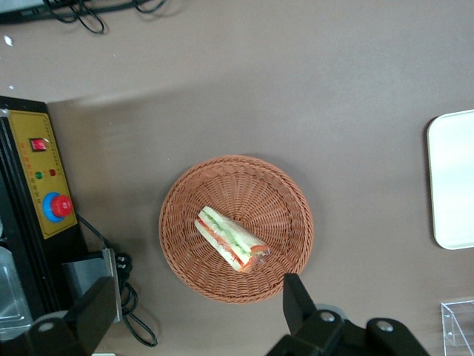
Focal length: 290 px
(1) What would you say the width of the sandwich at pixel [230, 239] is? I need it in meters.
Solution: roughly 0.061 m
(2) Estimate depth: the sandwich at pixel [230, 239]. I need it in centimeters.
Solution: 49.8 cm.
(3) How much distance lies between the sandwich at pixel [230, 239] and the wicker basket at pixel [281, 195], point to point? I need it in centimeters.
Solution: 13.8 cm or so.
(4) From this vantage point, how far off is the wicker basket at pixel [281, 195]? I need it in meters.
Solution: It's roughly 0.563 m from the lens.
